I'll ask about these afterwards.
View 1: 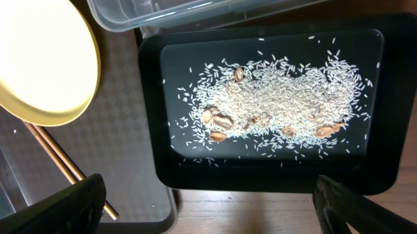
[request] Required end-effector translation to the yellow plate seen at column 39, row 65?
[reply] 0.23 metres to the left, 0.02 metres up and 0.22 metres forward, gripper frame.
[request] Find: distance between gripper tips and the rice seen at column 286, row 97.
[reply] Something like 0.19 metres.
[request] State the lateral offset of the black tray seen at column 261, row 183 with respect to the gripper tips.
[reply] For the black tray seen at column 261, row 183: 0.07 metres to the right.
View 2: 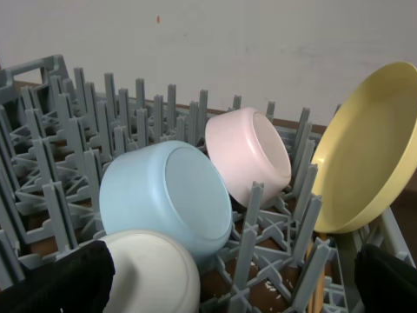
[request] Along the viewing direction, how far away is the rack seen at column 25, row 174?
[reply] Around 0.34 metres.
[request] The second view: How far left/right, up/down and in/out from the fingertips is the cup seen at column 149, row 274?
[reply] 0.04 metres to the left, 0.03 metres down and 0.02 metres forward in the gripper frame.
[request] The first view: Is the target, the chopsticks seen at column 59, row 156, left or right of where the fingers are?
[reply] My answer: left.
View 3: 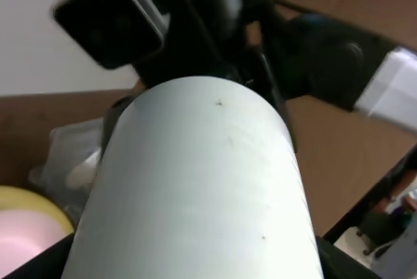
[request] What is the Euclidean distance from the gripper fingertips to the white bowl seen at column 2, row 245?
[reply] Around 0.41 metres to the white bowl seen at column 2, row 245.
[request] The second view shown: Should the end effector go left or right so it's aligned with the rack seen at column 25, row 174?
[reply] I'm going with left.
